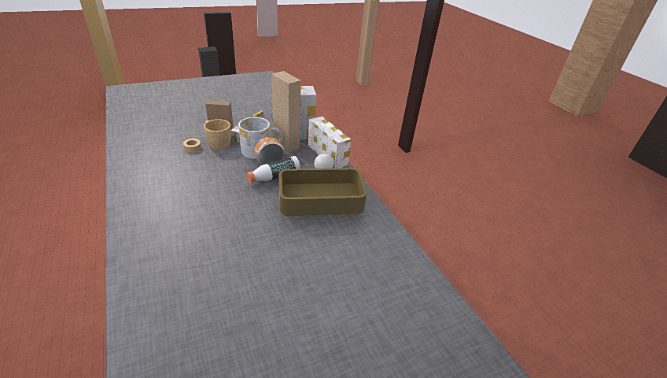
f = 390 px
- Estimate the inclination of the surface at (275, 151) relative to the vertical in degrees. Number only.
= 0
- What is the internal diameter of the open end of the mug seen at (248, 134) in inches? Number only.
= 3.4
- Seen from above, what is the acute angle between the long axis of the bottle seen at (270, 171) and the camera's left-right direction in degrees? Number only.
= 34
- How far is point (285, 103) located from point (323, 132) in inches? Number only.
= 5.6
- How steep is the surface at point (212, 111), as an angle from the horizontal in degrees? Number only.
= 90
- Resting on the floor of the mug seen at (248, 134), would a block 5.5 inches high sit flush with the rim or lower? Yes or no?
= No
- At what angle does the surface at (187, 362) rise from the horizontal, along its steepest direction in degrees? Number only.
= 0
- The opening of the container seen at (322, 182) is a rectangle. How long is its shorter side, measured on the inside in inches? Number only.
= 4.6
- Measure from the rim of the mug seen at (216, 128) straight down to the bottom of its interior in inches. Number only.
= 2.3
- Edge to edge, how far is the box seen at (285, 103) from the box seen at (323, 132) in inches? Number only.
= 1.3
